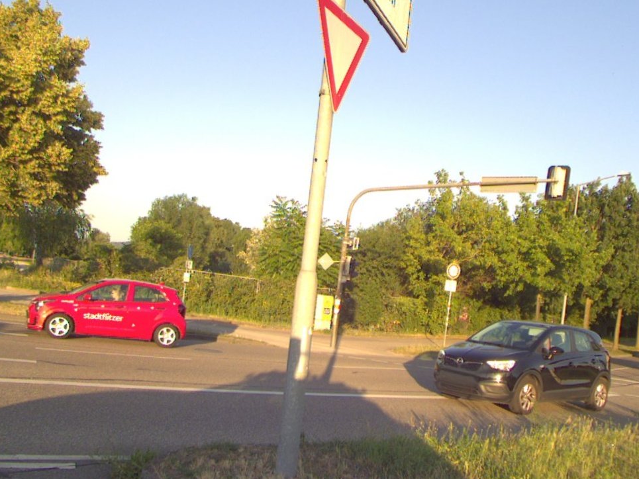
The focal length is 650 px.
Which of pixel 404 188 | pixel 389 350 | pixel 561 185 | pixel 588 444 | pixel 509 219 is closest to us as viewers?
pixel 588 444

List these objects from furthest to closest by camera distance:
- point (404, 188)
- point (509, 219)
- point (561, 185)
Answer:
1. point (509, 219)
2. point (404, 188)
3. point (561, 185)

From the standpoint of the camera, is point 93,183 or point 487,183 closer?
point 487,183

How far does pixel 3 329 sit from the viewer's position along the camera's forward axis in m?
15.2

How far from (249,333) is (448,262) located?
47.2ft

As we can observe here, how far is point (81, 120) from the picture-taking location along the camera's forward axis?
75.9ft

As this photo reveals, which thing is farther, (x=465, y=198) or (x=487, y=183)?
(x=465, y=198)

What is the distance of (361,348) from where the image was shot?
76.4ft

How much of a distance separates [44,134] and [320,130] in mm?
16750

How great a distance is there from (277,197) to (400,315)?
28.5 ft

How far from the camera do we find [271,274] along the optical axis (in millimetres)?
33009

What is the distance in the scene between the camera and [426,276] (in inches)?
1471

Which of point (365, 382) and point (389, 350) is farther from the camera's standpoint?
point (389, 350)

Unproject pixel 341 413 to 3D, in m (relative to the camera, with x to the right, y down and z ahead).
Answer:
(0.31, 2.32, 8.87)

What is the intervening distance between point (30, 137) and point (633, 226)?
34050 mm

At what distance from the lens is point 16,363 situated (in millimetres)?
10124

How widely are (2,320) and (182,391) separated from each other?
11.3 metres

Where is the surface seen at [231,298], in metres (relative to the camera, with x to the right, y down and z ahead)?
(-4.09, 2.64, 30.43)

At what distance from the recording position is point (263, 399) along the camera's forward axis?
944cm

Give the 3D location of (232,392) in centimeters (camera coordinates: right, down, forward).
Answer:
(-131, 224, 979)

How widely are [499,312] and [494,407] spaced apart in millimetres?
30806

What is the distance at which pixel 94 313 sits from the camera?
14.8 meters

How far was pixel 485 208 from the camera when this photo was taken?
32.9m
